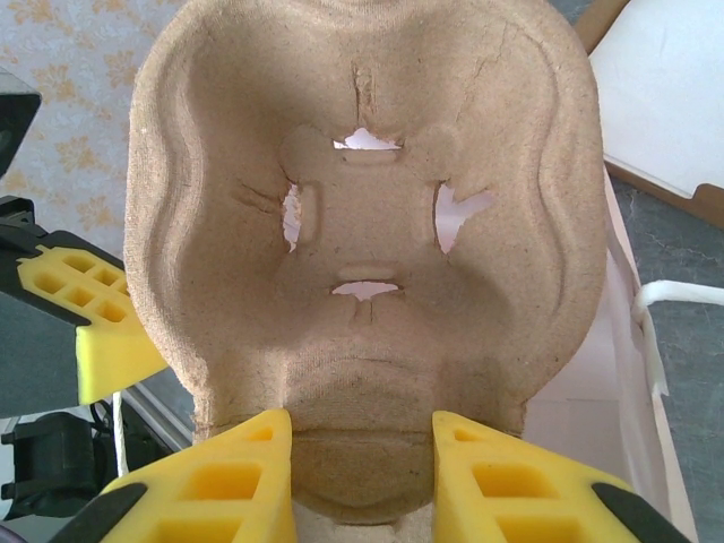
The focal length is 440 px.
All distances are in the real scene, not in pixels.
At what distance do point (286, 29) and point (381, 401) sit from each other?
0.290 feet

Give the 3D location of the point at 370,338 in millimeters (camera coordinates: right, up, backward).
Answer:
(1, -15, -95)

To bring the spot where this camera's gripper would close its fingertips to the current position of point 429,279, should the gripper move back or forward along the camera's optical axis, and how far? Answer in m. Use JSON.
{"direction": "forward", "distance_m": 0.034}

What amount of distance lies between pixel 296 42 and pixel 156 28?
2.308 ft

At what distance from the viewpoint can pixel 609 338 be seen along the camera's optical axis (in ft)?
1.07

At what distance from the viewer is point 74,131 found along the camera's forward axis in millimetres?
625

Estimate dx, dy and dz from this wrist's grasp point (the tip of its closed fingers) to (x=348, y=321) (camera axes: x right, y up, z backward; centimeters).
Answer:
(-0.5, 2.2, -1.3)

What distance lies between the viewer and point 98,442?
0.47 m

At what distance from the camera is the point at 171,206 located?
0.321 ft

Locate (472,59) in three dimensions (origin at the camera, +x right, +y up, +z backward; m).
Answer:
(0.025, 0.050, -0.105)

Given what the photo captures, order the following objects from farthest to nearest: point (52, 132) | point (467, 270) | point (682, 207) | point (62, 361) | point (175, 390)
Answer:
point (52, 132) > point (175, 390) > point (682, 207) > point (62, 361) > point (467, 270)

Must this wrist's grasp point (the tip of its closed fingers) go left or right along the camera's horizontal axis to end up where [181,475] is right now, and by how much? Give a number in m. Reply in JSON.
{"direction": "left", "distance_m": 0.028}

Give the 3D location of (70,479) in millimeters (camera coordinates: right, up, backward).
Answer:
(-274, -195, -405)

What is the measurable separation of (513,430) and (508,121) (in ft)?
0.23

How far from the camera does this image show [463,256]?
117 mm

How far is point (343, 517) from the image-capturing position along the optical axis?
0.09 meters

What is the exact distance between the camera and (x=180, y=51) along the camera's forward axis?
0.10m

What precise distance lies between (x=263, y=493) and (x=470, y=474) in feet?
0.10

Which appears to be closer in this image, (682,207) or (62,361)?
(62,361)

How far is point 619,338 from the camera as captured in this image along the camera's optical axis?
32.4 cm

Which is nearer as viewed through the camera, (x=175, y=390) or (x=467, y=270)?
(x=467, y=270)

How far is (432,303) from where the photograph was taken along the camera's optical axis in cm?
12.1

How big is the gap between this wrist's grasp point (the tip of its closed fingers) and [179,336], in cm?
4.5

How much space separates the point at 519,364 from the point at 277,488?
0.176 ft

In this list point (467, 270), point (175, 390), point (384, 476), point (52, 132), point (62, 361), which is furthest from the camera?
point (52, 132)

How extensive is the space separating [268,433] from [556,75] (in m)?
0.09

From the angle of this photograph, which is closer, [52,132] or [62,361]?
[62,361]
